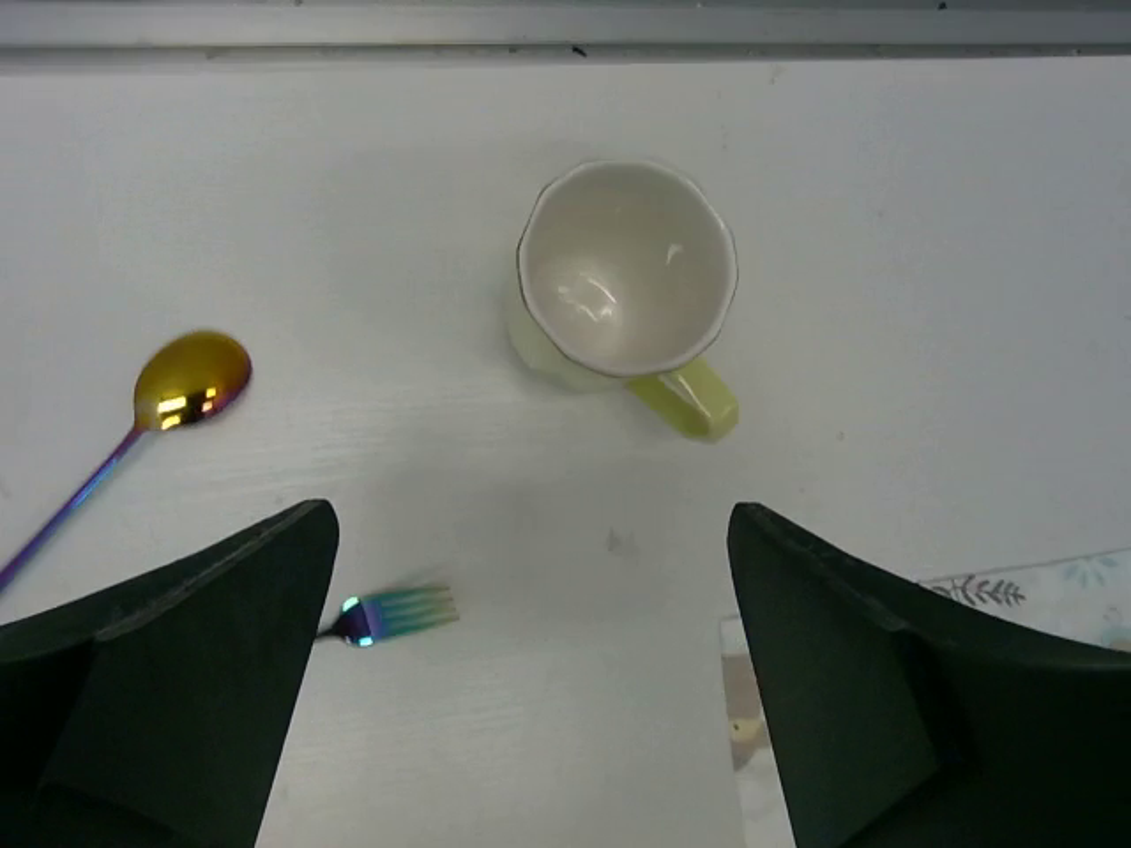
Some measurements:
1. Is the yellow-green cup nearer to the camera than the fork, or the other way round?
yellow-green cup
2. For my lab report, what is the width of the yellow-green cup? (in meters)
0.080
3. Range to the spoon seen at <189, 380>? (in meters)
0.321
